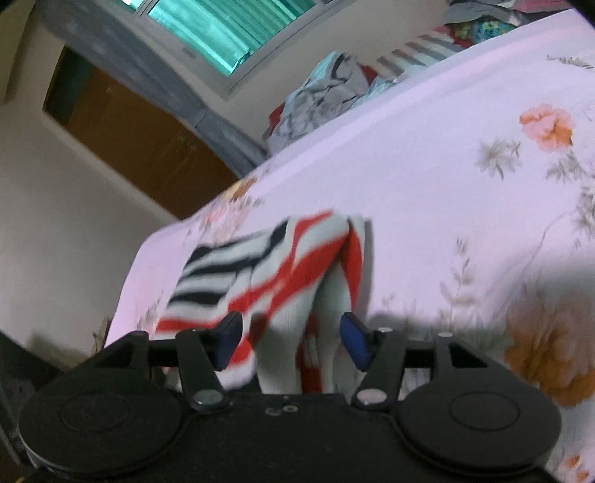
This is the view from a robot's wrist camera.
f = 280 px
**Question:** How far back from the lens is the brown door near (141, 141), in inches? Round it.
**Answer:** Around 71 inches.

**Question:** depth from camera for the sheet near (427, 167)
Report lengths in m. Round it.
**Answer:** Around 0.21 meters.

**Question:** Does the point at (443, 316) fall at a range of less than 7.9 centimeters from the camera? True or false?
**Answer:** False.

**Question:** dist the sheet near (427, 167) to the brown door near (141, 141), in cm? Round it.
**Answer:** Around 219 centimeters.

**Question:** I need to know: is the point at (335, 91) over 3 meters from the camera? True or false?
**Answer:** False.

